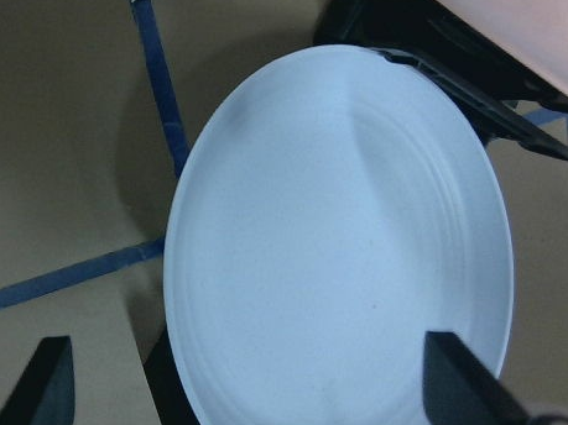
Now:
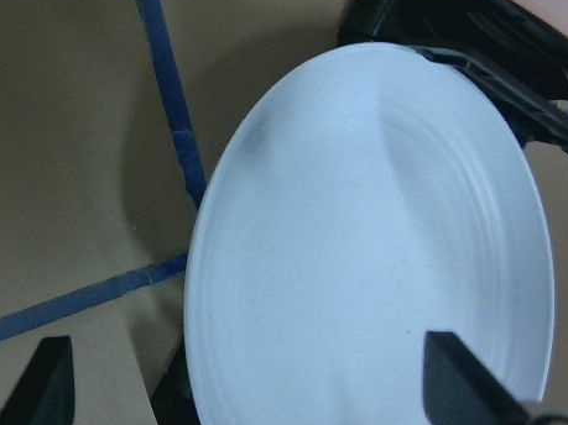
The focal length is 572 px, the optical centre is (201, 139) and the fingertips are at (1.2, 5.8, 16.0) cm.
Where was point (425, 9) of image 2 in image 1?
[390, 15]
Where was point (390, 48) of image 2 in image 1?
[355, 50]
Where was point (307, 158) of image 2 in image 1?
[281, 147]
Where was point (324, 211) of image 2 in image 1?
[297, 196]
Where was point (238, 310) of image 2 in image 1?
[218, 280]
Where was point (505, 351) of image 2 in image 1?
[467, 331]
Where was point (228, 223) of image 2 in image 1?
[204, 203]
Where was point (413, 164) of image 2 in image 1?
[382, 156]
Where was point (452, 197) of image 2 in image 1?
[418, 186]
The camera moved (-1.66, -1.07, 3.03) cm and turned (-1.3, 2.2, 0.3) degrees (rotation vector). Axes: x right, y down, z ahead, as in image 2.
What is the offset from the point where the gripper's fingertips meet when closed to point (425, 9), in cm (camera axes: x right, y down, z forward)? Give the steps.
Same point in image 1: (390, 15)
Lens distortion: small
With the camera's turn undone = (390, 15) rotated by (1.3, -2.2, -0.3) degrees = (366, 2)
Disparity in x = 366 - 425 = -59 px
Pixels from centre = 366 - 201 = 165 px
Depth = (focal length * move right - pixels from centre * move ahead) / disparity = (572 * (-1.66) - 165 * 3.03) / (-59) = (-949.52 - 499.95) / (-59) = -1449.47 / (-59) = 24.6 cm
Right of the camera = (x - centre x) * depth / focal length = (425 - 201) * 24.6 / 572 = 9.6 cm
Down from the camera = (y - centre y) * depth / focal length = (9 - 139) * 24.6 / 572 = -5.6 cm
From the fingertips = (right, down, depth) - fingertips = (9.6, -5.6, 24.6) - (1.2, 5.8, 16.0) = (8.4, -11.4, 8.6) cm
If I closed now, would that point be between the fingertips? no
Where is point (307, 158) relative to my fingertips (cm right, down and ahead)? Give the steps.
Same point in image 1: (281, 147)
Lens distortion: small
With the camera's turn undone = (281, 147) rotated by (1.3, -2.2, -0.3) degrees = (259, 134)
Disparity in x = 259 - 307 = -48 px
Pixels from centre = 259 - 201 = 58 px
Depth = (focal length * move right - pixels from centre * move ahead) / disparity = (572 * (-1.66) - 58 * 3.03) / (-48) = (-949.52 - 175.74) / (-48) = -1125.26 / (-48) = 23.4 cm
Right of the camera = (x - centre x) * depth / focal length = (307 - 201) * 23.4 / 572 = 4.3 cm
Down from the camera = (y - centre y) * depth / focal length = (158 - 139) * 23.4 / 572 = 0.8 cm
From the fingertips = (right, down, depth) - fingertips = (4.3, 0.8, 23.4) - (1.2, 5.8, 16.0) = (3.1, -5.0, 7.4) cm
If I closed now, would that point be between the fingertips? no
